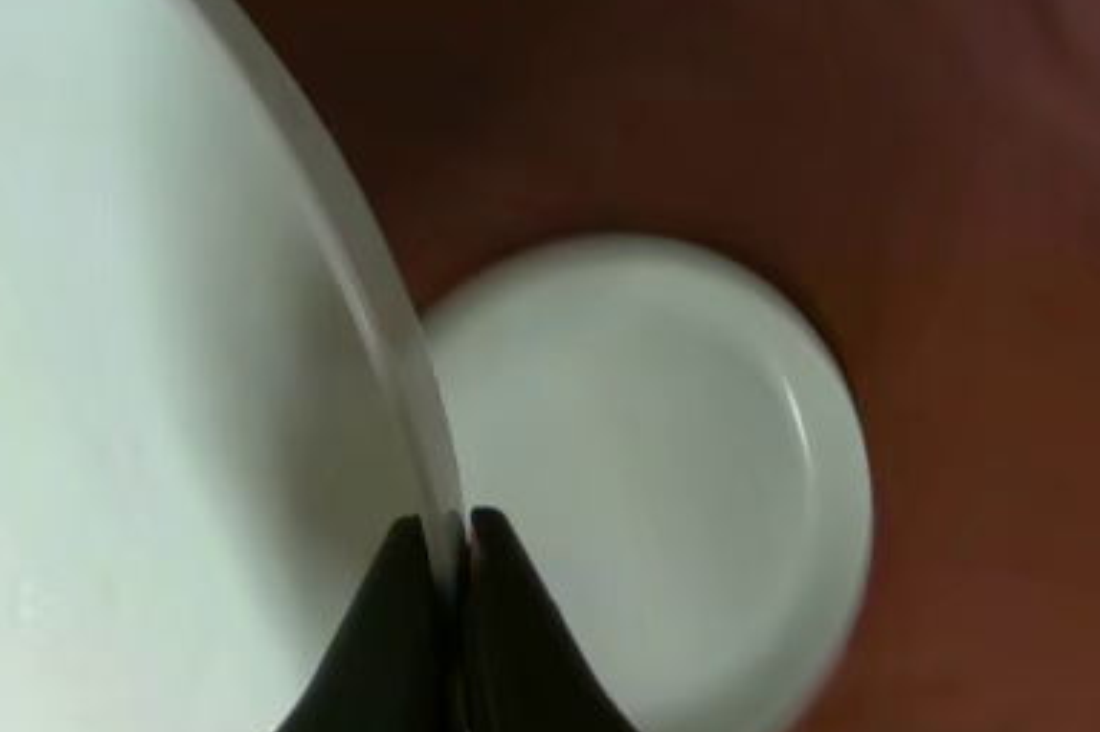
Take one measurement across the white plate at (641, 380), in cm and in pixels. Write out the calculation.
True size ≈ 18.1 cm
Opposite edges: (527, 256), (825, 672)
Size in pixels = √((825 - 527)² + (672 - 256)²) = 512 px
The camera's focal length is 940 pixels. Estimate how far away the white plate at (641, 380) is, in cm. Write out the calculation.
Distance = focal length · true size / size in pixels = 940 · 18.1 / 512 = 33.2 cm
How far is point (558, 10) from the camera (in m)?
0.315
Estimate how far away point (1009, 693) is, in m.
0.354
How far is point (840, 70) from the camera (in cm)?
33.4
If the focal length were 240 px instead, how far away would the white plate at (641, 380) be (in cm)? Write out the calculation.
Distance = focal length · true size / size in pixels = 240 · 18.1 / 512 = 8.5 cm
